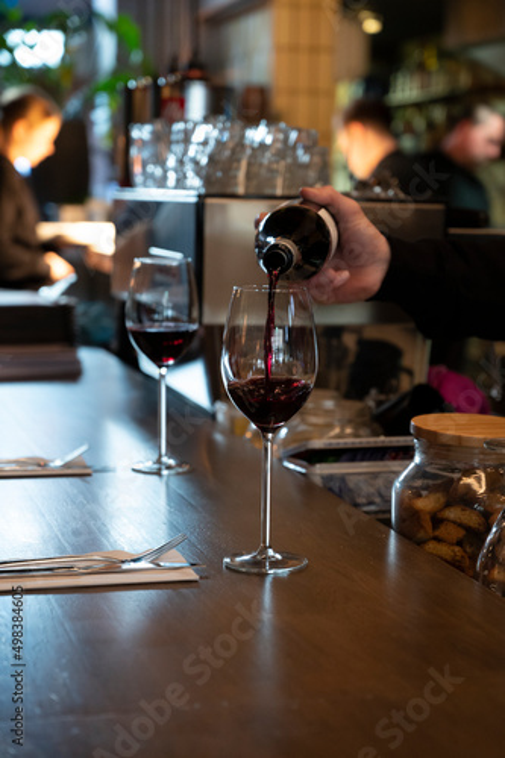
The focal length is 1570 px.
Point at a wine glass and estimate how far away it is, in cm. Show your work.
Position in the image: (267, 385)
Opposite edges: (264, 573), (270, 288)
Size in pixels = sqrt((270 - 264)^2 + (573 - 288)^2) = 285 px
Actual size ≈ 19.6 cm
Distance = focal length * actual size / size in pixels = 1570 * 19.6 / 285 = 108.0 cm
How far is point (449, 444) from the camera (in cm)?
114.1
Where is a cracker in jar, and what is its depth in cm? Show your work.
Position in the image: (464, 517)
Opposite edges: (439, 511), (487, 525)
Size in pixels = sqrt((487 - 439)^2 + (525 - 511)^2) = 50 px
Actual size ≈ 3.6 cm
Distance = focal length * actual size / size in pixels = 1570 * 3.6 / 50 = 113.0 cm
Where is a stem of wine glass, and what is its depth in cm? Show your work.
Position in the image: (266, 491)
Opposite edges: (264, 551), (266, 432)
Size in pixels = sqrt((266 - 264)^2 + (551 - 432)^2) = 119 px
Actual size ≈ 8.1 cm
Distance = focal length * actual size / size in pixels = 1570 * 8.1 / 119 = 106.9 cm
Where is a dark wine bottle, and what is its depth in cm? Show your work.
Position in the image: (296, 240)
Opposite edges: (258, 259), (334, 222)
Size in pixels = sqrt((334 - 258)^2 + (259 - 222)^2) = 85 px
Actual size ≈ 7.4 cm
Distance = focal length * actual size / size in pixels = 1570 * 7.4 / 85 = 136.7 cm
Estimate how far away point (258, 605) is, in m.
1.008
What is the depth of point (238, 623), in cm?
98.0
